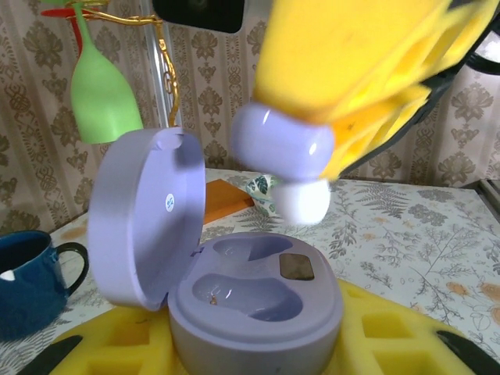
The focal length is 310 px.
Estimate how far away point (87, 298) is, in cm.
37.0
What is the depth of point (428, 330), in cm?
6.2
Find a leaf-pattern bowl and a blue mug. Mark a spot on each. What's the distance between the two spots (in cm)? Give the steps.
Leaf-pattern bowl: pixel (259, 187), depth ≈ 55.2 cm
Blue mug: pixel (35, 293), depth ≈ 31.1 cm
Gap in the image plane ≈ 26.1 cm
Depth gap = 55.2 − 31.1 = 24.1 cm
Straight-line distance = √(gap in the image plane² + depth gap²) = √(26.1² + 24.1²) = 35.5 cm
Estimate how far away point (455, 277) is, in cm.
37.0
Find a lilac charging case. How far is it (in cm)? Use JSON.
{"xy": [245, 318], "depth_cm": 5.6}
